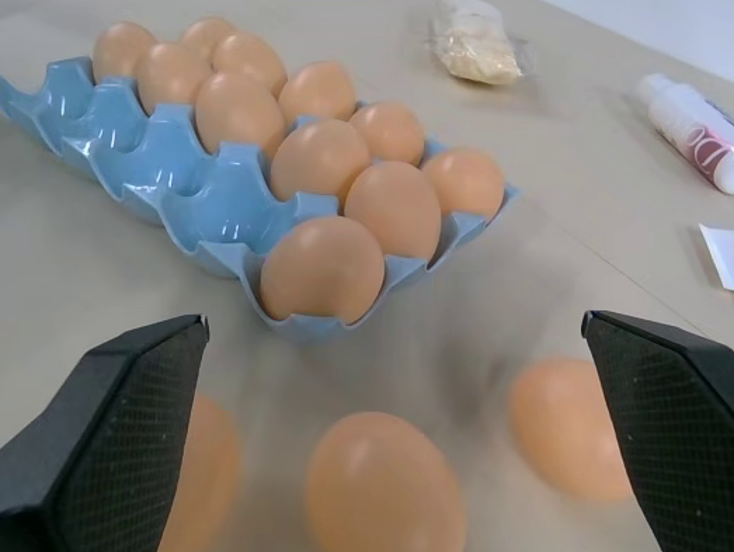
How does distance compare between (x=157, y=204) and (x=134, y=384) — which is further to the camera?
(x=157, y=204)

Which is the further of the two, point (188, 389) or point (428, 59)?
point (428, 59)

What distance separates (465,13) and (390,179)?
0.918 feet

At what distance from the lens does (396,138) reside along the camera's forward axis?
255 mm

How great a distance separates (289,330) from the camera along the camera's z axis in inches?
7.18

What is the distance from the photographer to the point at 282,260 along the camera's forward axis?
0.18 m

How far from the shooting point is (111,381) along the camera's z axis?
0.07 m

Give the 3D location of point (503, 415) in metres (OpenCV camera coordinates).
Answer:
(0.047, 0.048, 0.188)

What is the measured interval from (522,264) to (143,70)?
0.20 metres

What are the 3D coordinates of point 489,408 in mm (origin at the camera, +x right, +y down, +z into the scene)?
(42, 46, 189)

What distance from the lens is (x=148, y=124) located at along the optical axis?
24.1 cm

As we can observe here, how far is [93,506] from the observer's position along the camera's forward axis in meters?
0.06

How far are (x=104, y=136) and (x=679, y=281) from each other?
27.6 cm

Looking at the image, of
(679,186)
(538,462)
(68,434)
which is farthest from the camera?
(679,186)

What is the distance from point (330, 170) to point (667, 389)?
169mm

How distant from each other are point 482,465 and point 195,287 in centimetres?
12.9

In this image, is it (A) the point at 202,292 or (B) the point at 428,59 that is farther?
(B) the point at 428,59

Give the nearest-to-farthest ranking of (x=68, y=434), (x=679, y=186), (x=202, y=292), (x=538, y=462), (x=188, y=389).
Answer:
(x=68, y=434), (x=188, y=389), (x=538, y=462), (x=202, y=292), (x=679, y=186)

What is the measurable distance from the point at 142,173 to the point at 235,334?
0.289 ft

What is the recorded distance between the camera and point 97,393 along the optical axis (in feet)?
0.22

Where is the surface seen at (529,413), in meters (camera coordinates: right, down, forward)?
(0.046, 0.039, 0.156)

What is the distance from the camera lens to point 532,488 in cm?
16.5

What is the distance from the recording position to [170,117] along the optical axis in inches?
9.49
